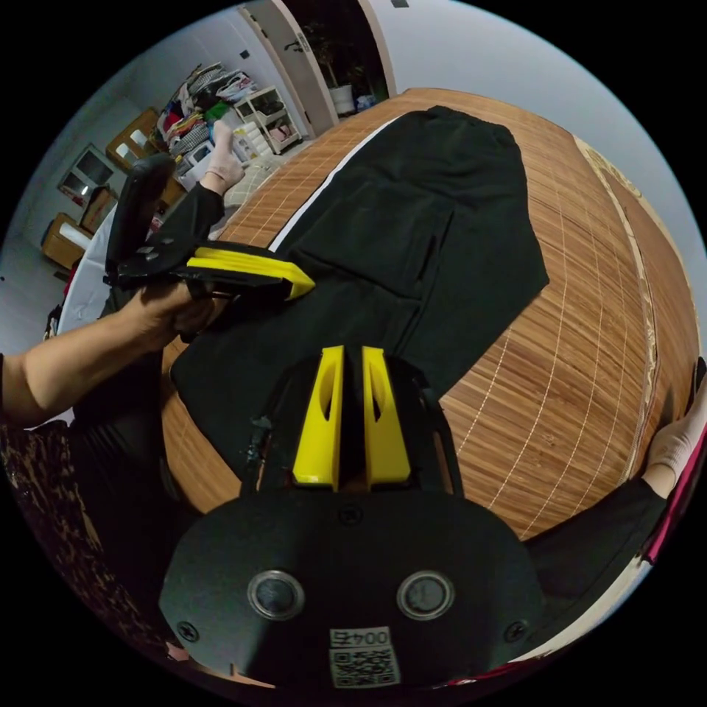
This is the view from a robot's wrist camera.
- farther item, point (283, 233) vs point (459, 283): point (283, 233)
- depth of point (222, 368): 21.5 cm
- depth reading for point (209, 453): 24.3 cm
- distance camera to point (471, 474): 17.2 cm
